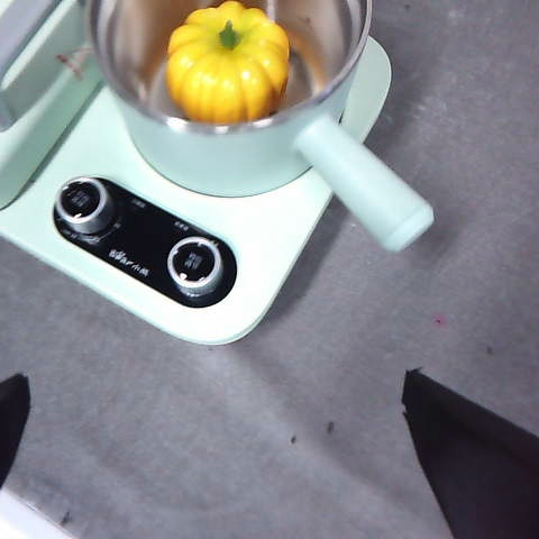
(1) How far left or right should I steer the arm to line up with the yellow pumpkin in mm? Number only. Positive means right.
Solution: 7
(2) What's the remaining forward stroke to the yellow pumpkin in mm? Number only.
Solution: 224
